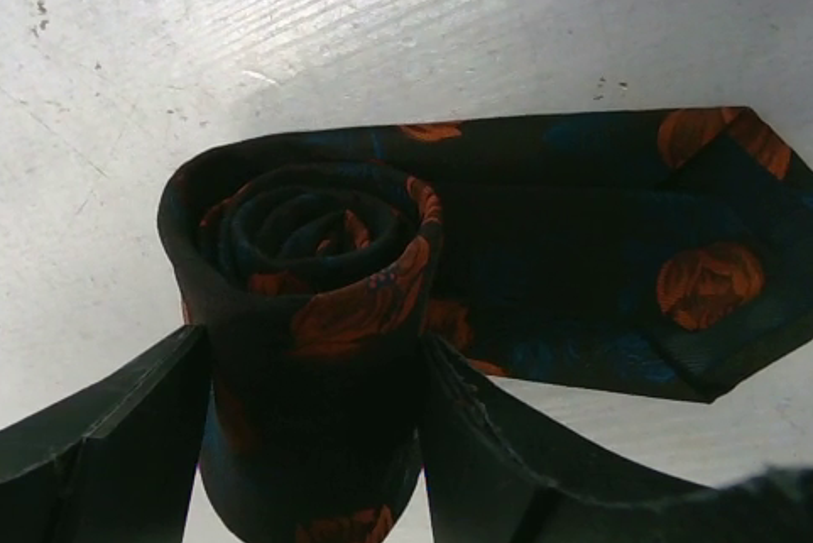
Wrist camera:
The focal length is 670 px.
Measured from the fingertips, the fabric at x=646, y=252 is 8.6 cm away.
